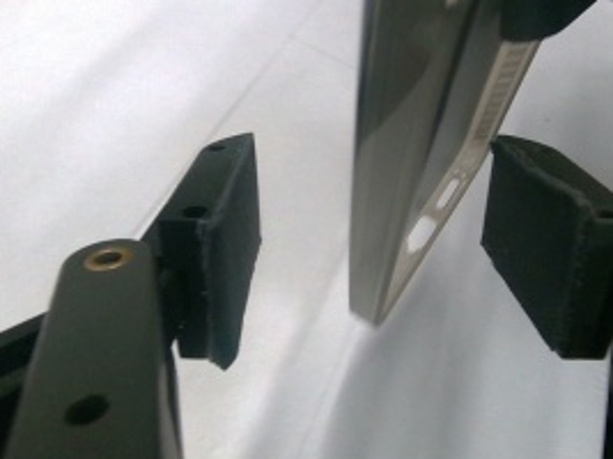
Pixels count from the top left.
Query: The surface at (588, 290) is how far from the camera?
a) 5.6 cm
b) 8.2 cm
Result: b
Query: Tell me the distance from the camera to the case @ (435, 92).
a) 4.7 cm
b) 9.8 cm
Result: b
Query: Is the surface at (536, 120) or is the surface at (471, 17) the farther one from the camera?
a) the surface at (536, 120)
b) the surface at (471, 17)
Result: a
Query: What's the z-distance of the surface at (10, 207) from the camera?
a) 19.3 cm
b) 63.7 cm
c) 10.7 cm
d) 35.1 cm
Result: a
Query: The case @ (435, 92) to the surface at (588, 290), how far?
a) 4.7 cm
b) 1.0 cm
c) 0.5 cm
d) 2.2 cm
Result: a
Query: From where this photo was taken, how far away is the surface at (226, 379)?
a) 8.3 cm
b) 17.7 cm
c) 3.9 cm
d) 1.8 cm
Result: b
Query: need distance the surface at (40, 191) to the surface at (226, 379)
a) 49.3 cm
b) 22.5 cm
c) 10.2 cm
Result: c
